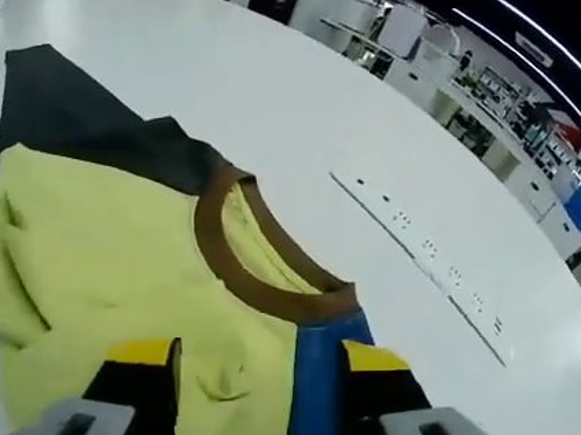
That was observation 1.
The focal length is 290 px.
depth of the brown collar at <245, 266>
17.8 cm.
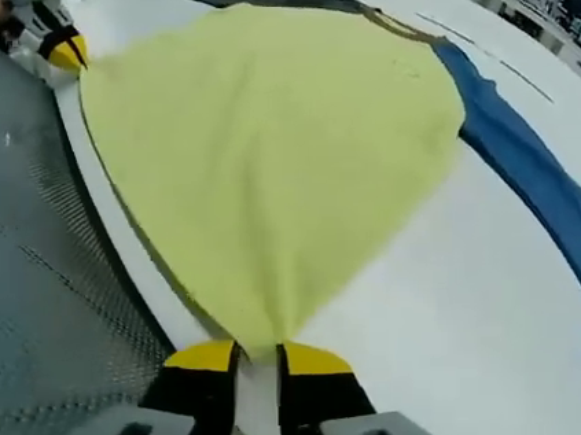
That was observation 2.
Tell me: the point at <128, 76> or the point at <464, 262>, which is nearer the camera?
The point at <464, 262>.
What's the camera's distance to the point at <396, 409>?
10.6 cm.
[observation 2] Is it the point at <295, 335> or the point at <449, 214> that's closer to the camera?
The point at <295, 335>.
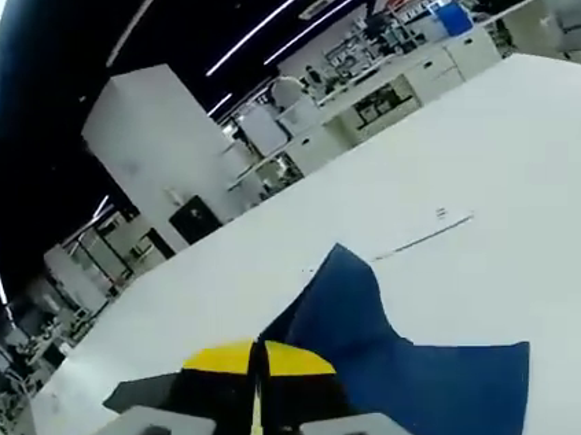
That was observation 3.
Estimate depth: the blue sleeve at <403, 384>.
20.8 cm.
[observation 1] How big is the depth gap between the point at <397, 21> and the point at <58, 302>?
160.2 cm.
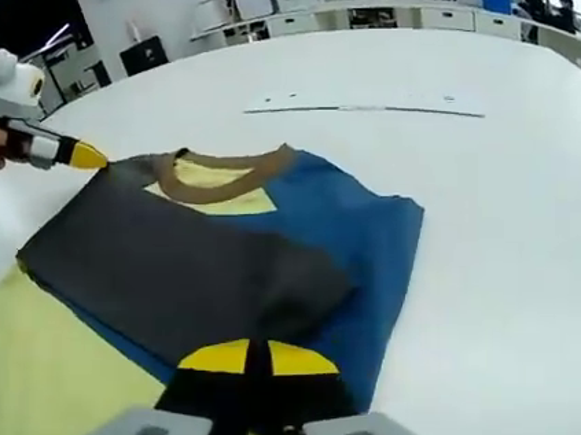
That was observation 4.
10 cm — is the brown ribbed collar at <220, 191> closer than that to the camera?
No.
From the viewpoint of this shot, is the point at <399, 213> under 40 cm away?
Yes.
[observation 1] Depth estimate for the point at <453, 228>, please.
34.1 cm.
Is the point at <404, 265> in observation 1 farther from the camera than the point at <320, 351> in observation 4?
Yes.
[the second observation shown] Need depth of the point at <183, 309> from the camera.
12.6 cm.
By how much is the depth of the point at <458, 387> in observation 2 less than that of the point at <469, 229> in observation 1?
25.0 cm.
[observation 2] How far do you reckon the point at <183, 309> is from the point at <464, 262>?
15.6 cm.
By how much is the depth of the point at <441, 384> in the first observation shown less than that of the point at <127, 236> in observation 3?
505.3 cm.
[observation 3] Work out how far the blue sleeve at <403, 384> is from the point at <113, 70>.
364.1 cm.
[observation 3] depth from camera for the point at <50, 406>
60.5 cm.
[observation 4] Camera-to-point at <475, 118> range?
25.0 cm.
